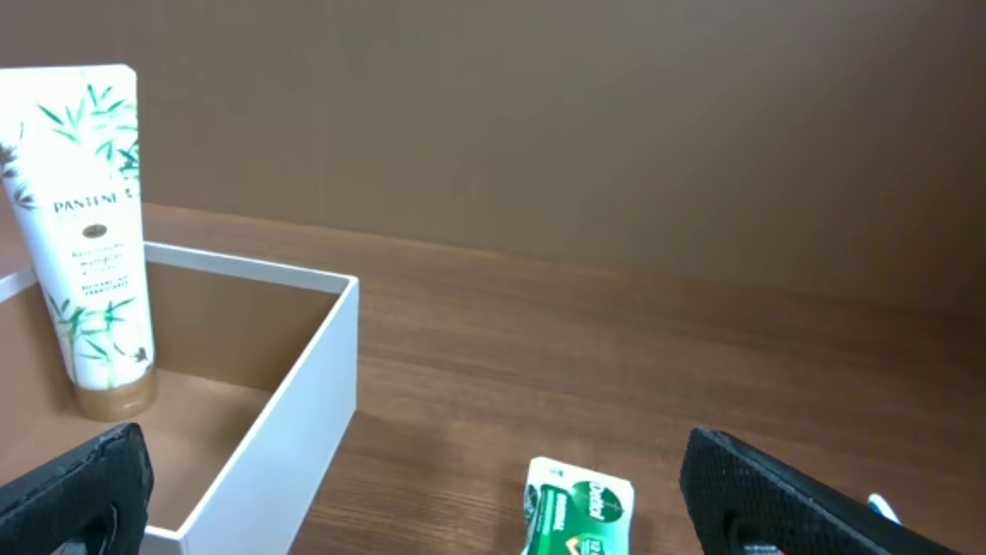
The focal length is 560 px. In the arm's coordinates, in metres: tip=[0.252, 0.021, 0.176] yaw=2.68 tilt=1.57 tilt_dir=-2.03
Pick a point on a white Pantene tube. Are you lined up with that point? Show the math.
White Pantene tube: at (55, 114)
Where the gripper would land if it went straight down: below the image
Offset right in the image ~ -0.193 m
Offset up in the image ~ 0.209 m
Image right, in the arm's axes = (cos(yaw), sin(yaw)) = (cos(2.68), sin(2.68)) = (-0.895, 0.445)
Image up, in the arm's axes = (-sin(yaw), cos(yaw)) = (-0.445, -0.895)
Move = offset right * image right + offset up * image up = -0.193 * (-0.895, 0.445) + 0.209 * (-0.445, -0.895) = (0.080, -0.273) m
Goal = tip + move = (0.252, 0.021) + (0.080, -0.273) = (0.332, -0.252) m
Distance to move = sqrt(0.080**2 + (-0.273)**2) = 0.284 m
Lined up (within 0.02 m)? 0.284 >= 0.02, so no
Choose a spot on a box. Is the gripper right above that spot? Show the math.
Box: at (239, 406)
Where the gripper would land if it went straight down: below the image
Offset right in the image ~ -0.114 m
Offset up in the image ~ 0.219 m
Image right, in the arm's axes = (cos(yaw), sin(yaw)) = (cos(2.68), sin(2.68)) = (-0.895, 0.445)
Image up, in the arm's axes = (-sin(yaw), cos(yaw)) = (-0.445, -0.895)
Move = offset right * image right + offset up * image up = -0.114 * (-0.895, 0.445) + 0.219 * (-0.445, -0.895) = (0.005, -0.247) m
Goal = tip + move = (0.252, 0.021) + (0.005, -0.247) = (0.257, -0.226) m
Distance to move = sqrt(0.005**2 + (-0.247)**2) = 0.247 m
Lined up (within 0.02 m)? 0.247 >= 0.02, so no
